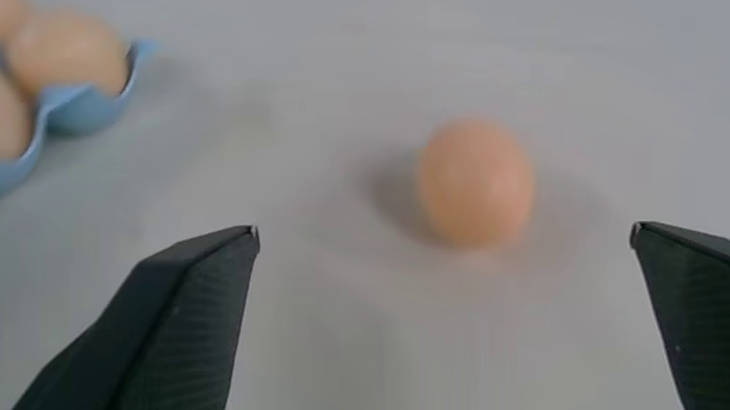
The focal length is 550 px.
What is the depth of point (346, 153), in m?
0.226
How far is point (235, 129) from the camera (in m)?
0.235
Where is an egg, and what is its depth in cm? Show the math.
Location: (476, 172)
Edges: (475, 119), (475, 245)
Size in pixels = 245 - 119 = 126 px
True size ~ 4.2 cm
Distance = focal length * true size / size in pixels = 550 * 4.2 / 126 = 18.3 cm
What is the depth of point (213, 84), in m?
0.258
